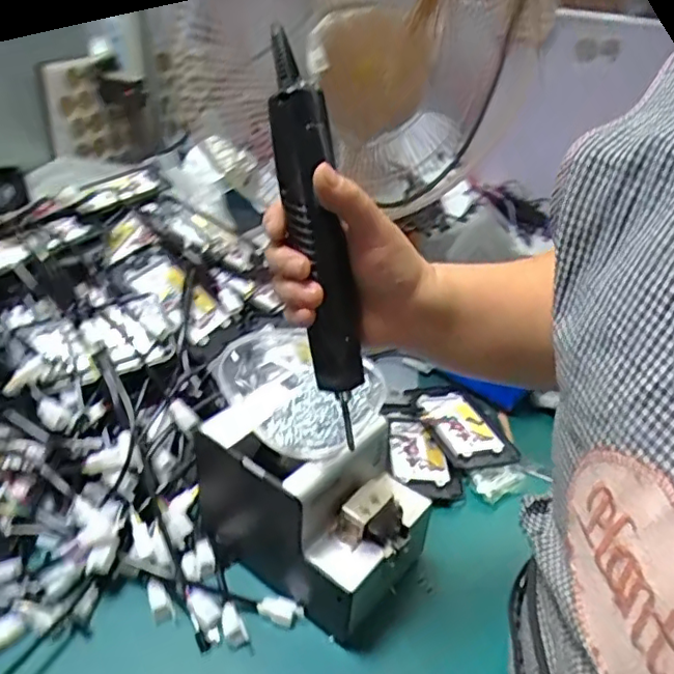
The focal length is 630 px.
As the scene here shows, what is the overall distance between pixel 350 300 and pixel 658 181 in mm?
191

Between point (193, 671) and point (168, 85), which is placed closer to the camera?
point (193, 671)

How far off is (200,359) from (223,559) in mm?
213

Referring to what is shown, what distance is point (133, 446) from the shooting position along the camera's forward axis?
1.942ft

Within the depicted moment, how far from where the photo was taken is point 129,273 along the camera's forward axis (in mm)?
721

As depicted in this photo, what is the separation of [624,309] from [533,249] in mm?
826

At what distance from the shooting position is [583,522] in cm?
31.1

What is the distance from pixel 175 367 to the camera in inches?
26.26

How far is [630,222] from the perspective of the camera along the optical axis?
0.301 metres

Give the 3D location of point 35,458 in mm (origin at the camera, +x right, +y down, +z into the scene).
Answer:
(-293, 118, 609)

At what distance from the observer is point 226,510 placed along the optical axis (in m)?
0.634

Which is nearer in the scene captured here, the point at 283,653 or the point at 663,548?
the point at 663,548

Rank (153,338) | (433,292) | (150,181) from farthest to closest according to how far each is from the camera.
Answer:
(150,181) > (153,338) > (433,292)

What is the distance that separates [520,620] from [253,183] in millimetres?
800

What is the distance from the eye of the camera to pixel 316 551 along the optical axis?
522 mm

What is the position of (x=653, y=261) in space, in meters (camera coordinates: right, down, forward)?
(0.144, -0.034, 0.284)

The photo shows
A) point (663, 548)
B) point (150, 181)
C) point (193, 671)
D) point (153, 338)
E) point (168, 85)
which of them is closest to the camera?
point (663, 548)

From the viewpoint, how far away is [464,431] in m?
0.747

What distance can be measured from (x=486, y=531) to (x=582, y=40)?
2.585 ft

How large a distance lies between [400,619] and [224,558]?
0.576ft

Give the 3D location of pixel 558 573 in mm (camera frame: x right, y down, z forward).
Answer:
(121, 130, 343)

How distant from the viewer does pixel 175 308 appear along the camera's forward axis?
0.709 meters

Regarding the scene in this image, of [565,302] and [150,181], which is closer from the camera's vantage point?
[565,302]
